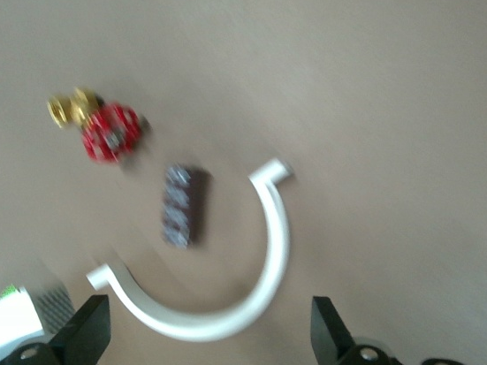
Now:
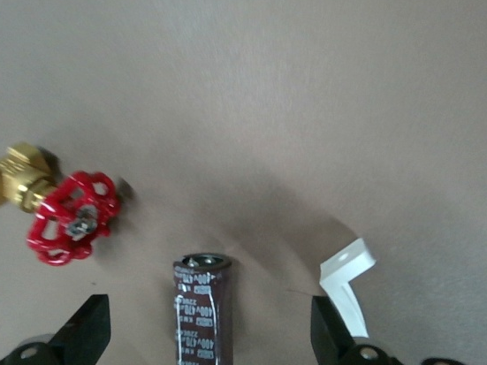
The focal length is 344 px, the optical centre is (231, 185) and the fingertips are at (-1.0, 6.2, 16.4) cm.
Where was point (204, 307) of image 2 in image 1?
[184, 195]
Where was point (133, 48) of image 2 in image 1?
[157, 31]
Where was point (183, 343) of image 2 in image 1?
[167, 214]
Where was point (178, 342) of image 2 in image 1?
[165, 216]
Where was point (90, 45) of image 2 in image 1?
[131, 27]
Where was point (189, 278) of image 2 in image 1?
[176, 175]
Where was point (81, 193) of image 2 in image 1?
[116, 117]
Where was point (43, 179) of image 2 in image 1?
[94, 110]
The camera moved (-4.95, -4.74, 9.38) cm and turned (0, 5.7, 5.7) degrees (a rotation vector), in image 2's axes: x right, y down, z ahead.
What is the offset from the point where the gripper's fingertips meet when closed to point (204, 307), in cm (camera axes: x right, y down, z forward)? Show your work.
Same point in image 1: (184, 195)
Lens distortion: small
With the camera's turn undone = (184, 195) rotated by (0, -5.7, -5.7) degrees = (150, 202)
Shift in y = 202 - 307 = -105 px
Pixels from centre = 202 - 185 = 17 px
Depth = (focal length · move down - pixels from centre · move ahead) / shift = (344 · (-4.74) - 17 · 9.38) / (-105) = (-1630.56 - 159.46) / (-105) = -1790.02 / (-105) = 17.0 cm
Right of the camera = (x - centre x) · depth / focal length = (204 - 231) · 17.0 / 344 = -1.3 cm
Down from the camera = (y - centre y) · depth / focal length = (307 - 185) · 17.0 / 344 = 6.0 cm
From the fingertips = (right, down, depth) - fingertips = (-1.3, 6.0, 17.0) - (-1.0, 6.2, 16.4) = (-0.3, -0.2, 0.6) cm
Would the fingertips close on that exact spot? maybe
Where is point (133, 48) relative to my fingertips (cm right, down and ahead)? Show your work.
Same point in image 1: (157, 31)
Lens distortion: small
With the camera's turn undone = (157, 31) rotated by (0, -5.7, -5.7) degrees = (105, 37)
Shift in x = 105 - 133 = -28 px
Pixels from centre = 105 - 231 = -126 px
Depth = (focal length · move right - pixels from centre · move ahead) / shift = (344 · (-4.95) - (-126) · 9.38) / (-28) = (-1702.8 - (-1181.88)) / (-28) = -520.92 / (-28) = 18.6 cm
Right of the camera = (x - centre x) · depth / focal length = (133 - 231) · 18.6 / 344 = -5.3 cm
Down from the camera = (y - centre y) · depth / focal length = (48 - 185) · 18.6 / 344 = -7.4 cm
From the fingertips = (right, down, depth) - fingertips = (-5.3, -7.4, 18.6) - (-1.0, 6.2, 16.4) = (-4.3, -13.6, 2.2) cm
Would the fingertips close on that exact spot? no
